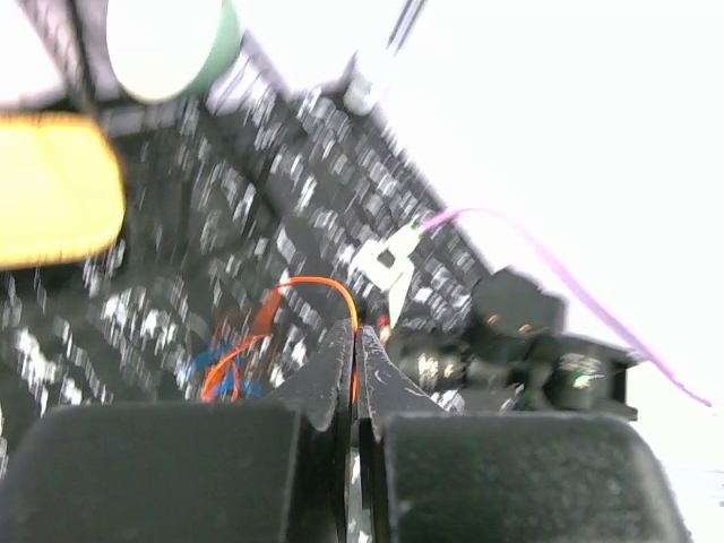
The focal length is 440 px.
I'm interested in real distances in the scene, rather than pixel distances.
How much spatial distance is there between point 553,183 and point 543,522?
0.802 metres

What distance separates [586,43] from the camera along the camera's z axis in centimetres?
63.3

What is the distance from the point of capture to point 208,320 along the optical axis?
61.0 cm

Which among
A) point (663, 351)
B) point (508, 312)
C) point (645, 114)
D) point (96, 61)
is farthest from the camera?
point (663, 351)

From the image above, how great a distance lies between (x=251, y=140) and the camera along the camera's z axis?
78.0cm

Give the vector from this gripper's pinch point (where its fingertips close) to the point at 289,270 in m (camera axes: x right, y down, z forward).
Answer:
(-0.115, -0.027, 0.542)

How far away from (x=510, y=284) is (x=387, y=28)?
0.724 m

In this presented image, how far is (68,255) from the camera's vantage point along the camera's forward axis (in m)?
0.524

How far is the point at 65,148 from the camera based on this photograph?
583 mm

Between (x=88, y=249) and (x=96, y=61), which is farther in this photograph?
(x=96, y=61)

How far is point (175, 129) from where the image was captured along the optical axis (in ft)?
2.394

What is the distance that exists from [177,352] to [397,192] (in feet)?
1.617

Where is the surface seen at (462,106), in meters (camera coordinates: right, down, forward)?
(0.185, -0.317, 0.824)

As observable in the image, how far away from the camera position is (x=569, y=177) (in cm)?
72.6

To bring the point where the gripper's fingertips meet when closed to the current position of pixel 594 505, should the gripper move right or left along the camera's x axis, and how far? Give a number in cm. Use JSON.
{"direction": "right", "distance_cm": 1.8}

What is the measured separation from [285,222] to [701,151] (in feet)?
1.979

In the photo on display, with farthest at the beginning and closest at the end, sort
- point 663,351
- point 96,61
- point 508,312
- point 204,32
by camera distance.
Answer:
1. point 663,351
2. point 96,61
3. point 204,32
4. point 508,312

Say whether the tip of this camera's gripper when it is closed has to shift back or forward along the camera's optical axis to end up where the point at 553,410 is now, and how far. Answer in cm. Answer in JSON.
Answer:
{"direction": "forward", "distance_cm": 19.7}

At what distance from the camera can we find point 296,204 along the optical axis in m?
0.754

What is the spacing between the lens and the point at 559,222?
30.35 inches

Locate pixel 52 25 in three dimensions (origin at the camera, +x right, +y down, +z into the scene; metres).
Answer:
(-0.363, -0.292, 0.510)

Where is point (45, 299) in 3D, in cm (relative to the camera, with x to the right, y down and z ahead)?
(-39.8, 2.9, 54.5)

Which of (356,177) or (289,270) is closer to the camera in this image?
(289,270)

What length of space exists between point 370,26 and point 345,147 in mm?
228

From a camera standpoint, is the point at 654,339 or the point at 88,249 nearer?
the point at 88,249

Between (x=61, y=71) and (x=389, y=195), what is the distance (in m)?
0.533

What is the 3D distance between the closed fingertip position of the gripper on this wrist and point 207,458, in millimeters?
118
